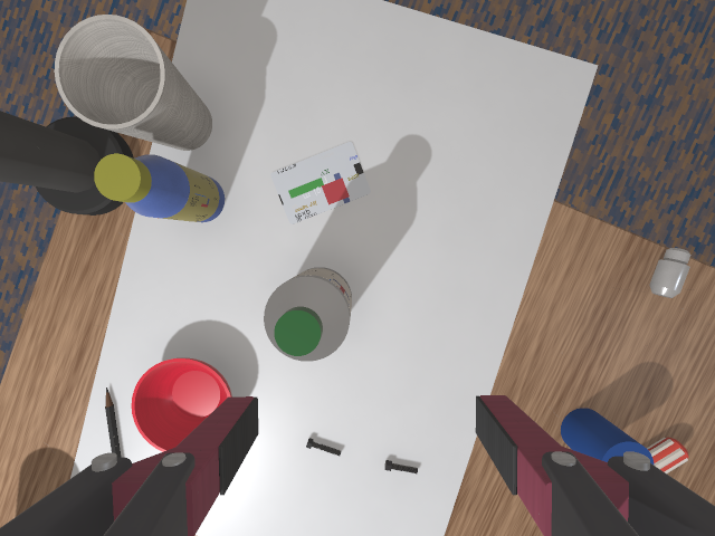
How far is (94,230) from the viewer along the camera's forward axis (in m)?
0.376

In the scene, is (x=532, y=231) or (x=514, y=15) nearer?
(x=532, y=231)

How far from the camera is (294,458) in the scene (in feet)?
1.285

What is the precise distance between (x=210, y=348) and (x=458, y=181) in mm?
300

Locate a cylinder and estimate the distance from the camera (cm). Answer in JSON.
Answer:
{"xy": [598, 436], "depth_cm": 34.1}

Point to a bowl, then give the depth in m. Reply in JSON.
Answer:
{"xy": [175, 400], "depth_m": 0.384}

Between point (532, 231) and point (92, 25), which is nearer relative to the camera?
point (92, 25)

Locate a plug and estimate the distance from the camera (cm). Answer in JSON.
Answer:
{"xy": [670, 273], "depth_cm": 35.4}

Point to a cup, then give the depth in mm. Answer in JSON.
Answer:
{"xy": [127, 83], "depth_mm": 313}

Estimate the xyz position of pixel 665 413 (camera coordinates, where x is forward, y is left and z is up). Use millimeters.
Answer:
(387, -315, -149)

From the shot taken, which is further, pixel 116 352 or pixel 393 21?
pixel 116 352

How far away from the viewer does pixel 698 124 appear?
1.210 meters

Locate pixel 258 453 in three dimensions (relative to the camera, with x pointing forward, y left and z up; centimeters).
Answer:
(39.2, 10.3, -19.3)

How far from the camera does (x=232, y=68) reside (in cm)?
36.3

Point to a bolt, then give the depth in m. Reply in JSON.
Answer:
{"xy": [322, 447], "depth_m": 0.383}

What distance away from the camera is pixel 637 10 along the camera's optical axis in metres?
1.185

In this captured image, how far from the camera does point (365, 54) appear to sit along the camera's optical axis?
1.184ft

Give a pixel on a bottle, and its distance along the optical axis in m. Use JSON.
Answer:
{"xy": [307, 313], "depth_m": 0.240}

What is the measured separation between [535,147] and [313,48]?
23.5cm

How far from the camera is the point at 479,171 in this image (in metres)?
0.369

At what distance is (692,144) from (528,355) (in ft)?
4.335

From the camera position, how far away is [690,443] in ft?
1.277

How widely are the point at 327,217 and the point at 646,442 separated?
40.1 cm
